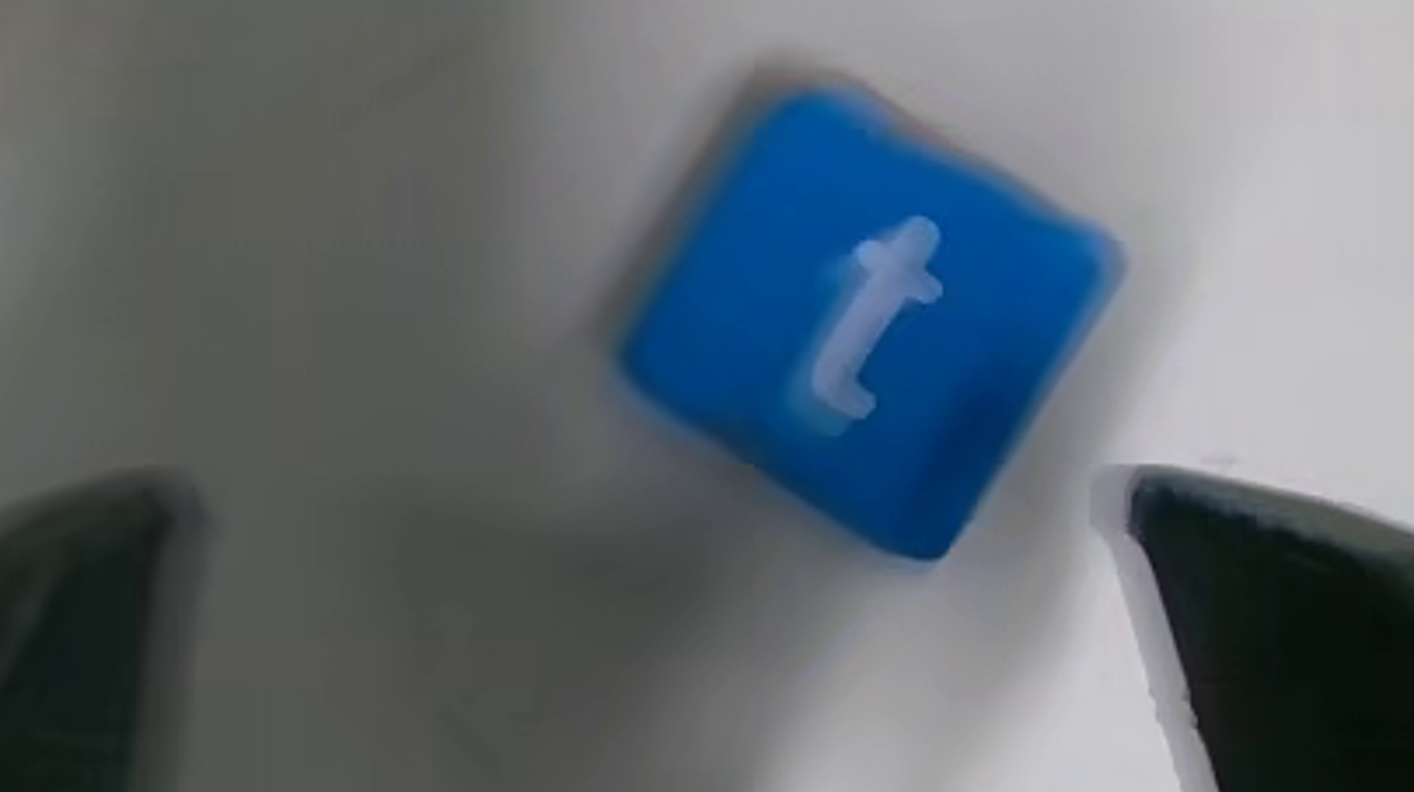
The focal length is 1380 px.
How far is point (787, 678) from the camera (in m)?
0.130
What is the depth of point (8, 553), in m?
0.076
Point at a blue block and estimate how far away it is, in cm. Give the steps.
Location: (867, 312)
Endpoints: (703, 209), (1028, 414)
Span in pixels = √((1028 - 703)² + (414 - 209)²) = 384 px
Physical span ≈ 3.4 cm
Depth = focal length · physical span / span in pixels = 1380 · 3.4 / 384 = 12.2 cm
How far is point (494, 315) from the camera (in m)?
0.136
